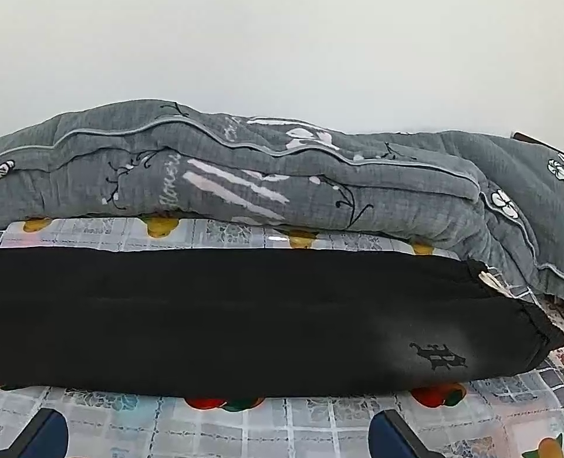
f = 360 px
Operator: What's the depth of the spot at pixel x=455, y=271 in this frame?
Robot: Around 60.6 cm.
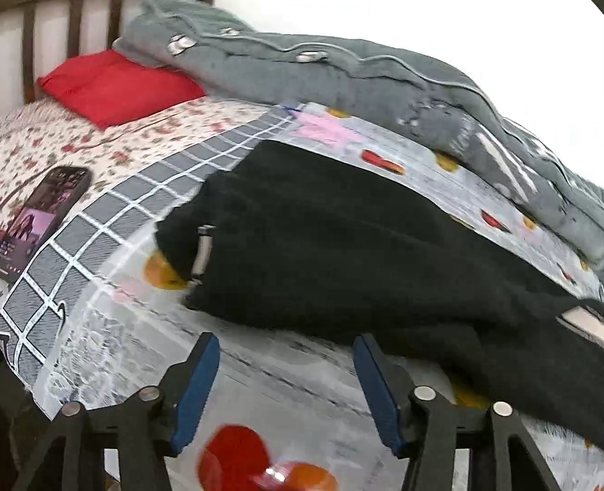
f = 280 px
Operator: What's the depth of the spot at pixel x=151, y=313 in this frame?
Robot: Around 16.2 cm.
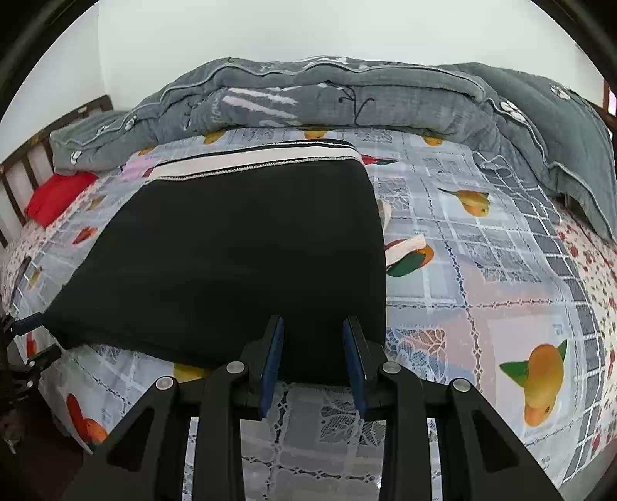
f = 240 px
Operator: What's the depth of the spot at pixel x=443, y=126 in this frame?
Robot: Around 36.7 cm.
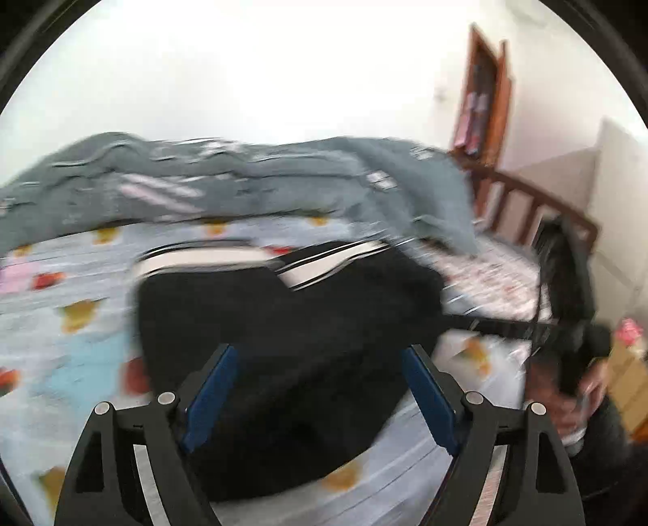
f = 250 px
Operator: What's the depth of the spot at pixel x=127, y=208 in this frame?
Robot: Around 37.4 cm.
